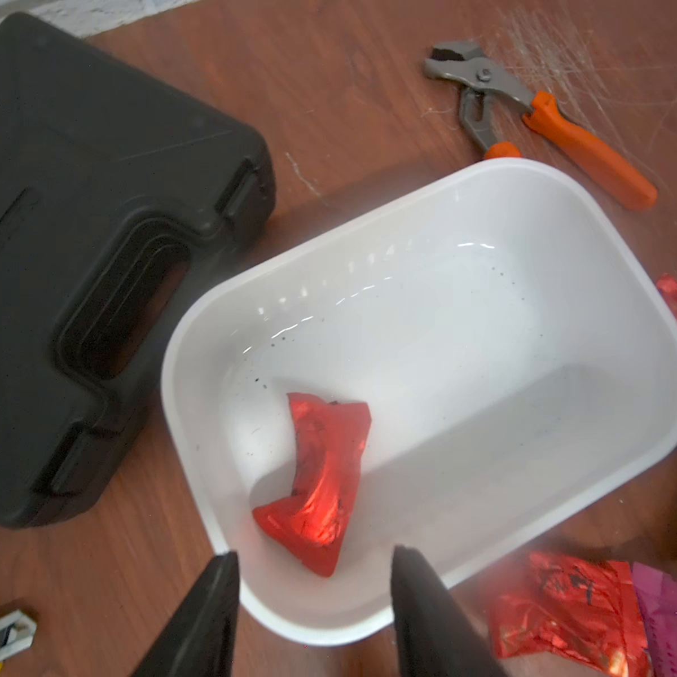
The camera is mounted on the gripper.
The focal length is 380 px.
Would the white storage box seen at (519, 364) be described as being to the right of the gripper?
Yep
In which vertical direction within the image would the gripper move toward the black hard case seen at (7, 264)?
Up
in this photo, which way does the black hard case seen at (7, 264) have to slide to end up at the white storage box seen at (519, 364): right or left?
Right
